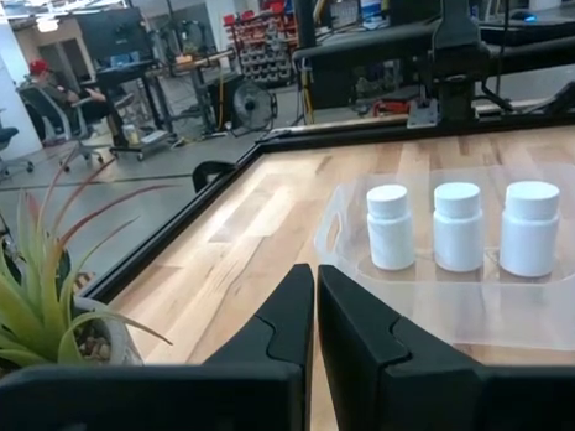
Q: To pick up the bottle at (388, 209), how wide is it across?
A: 3.6 cm
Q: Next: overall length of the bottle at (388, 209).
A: 7.4 cm
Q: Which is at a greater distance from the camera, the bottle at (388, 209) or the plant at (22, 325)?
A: the bottle
